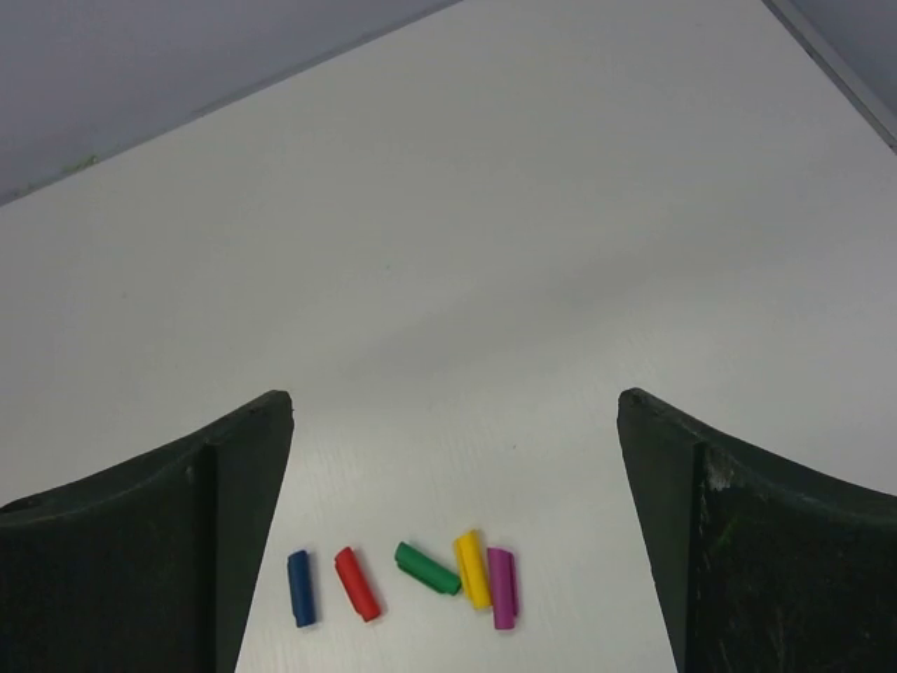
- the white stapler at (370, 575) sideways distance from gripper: Not found.
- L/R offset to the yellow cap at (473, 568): Right by 1.0 centimetres.
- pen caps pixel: (426, 568)
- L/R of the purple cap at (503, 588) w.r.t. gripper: Right.
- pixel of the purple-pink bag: No purple-pink bag visible.
